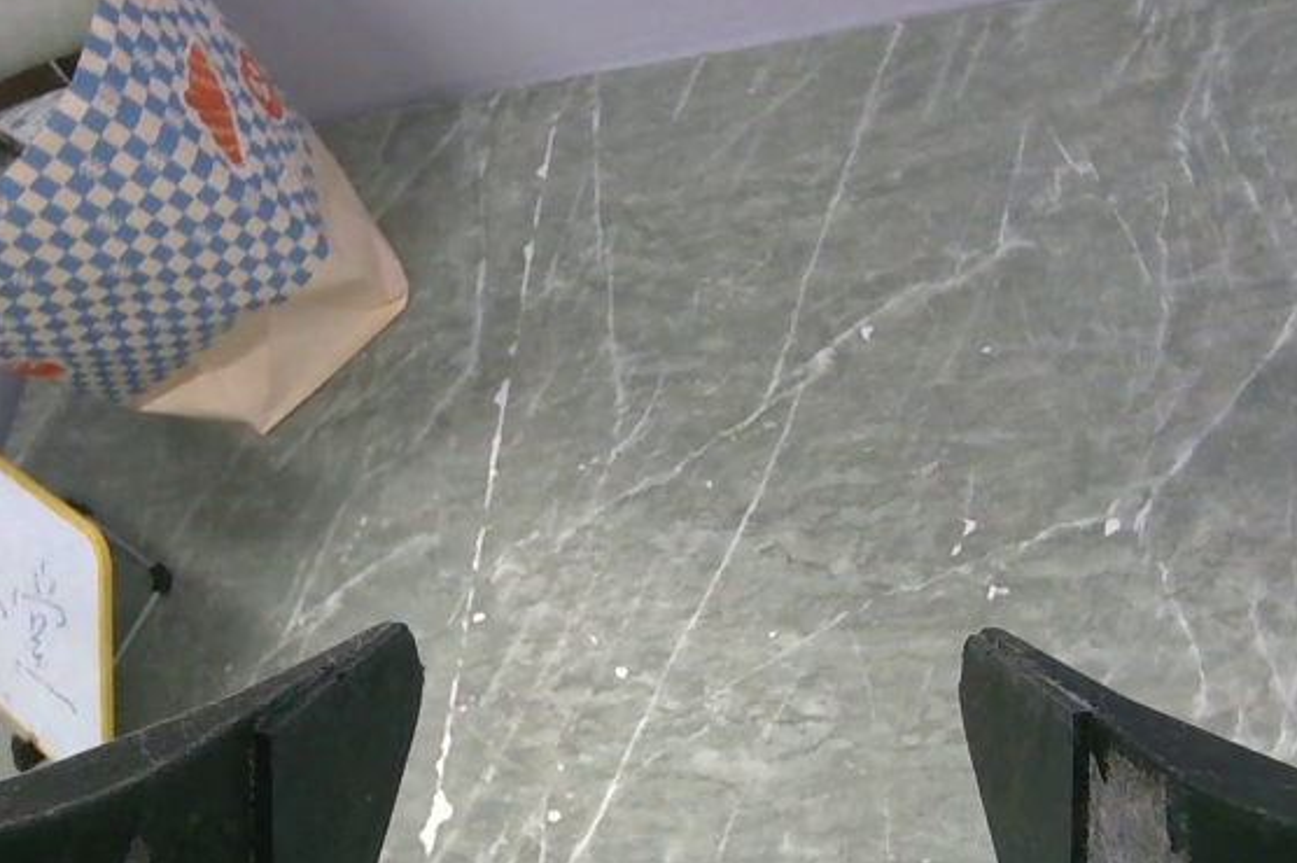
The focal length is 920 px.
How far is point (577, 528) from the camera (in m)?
0.610
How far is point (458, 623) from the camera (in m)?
0.614
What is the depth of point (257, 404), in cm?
70.6
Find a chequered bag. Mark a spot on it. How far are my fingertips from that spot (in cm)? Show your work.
Where the fingertips would meet: at (705, 633), depth: about 14.9 cm
Chequered bag: at (155, 220), depth: about 55.0 cm
Forward = object depth - fingertip depth = 55.0 - 14.9 = 40.1 cm
Right of the fingertips: about -34.2 cm
Down from the fingertips: about -20.4 cm
Straight-line distance = sqrt(forward^2 + right^2 + down^2) = sqrt(40.1^2 + (-34.2)^2 + (-20.4)^2) = 56.5 cm
